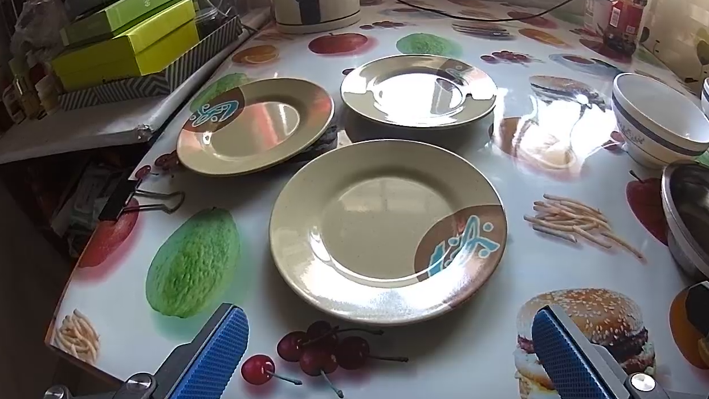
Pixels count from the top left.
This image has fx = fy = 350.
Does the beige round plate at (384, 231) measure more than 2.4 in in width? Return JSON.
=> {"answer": true}
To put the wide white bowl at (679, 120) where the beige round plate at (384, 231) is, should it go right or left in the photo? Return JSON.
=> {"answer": "left"}
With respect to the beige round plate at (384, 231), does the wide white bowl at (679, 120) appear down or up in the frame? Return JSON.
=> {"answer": "up"}
